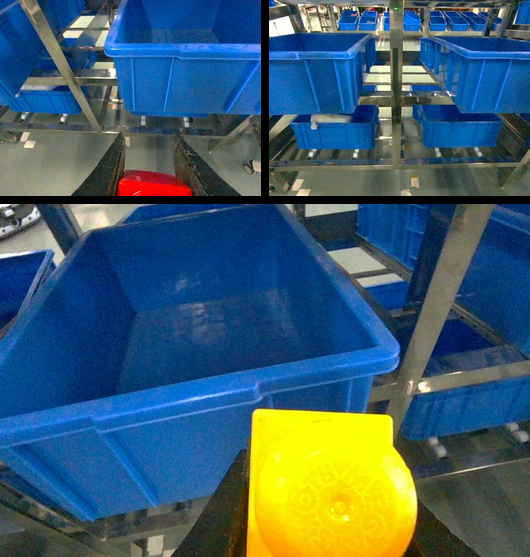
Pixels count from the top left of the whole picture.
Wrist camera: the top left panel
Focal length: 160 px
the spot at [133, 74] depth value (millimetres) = 287
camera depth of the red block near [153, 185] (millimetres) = 72
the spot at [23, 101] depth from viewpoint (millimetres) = 867
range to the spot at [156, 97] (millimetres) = 334
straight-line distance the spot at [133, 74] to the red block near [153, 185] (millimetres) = 231
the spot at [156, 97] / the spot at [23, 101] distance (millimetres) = 828
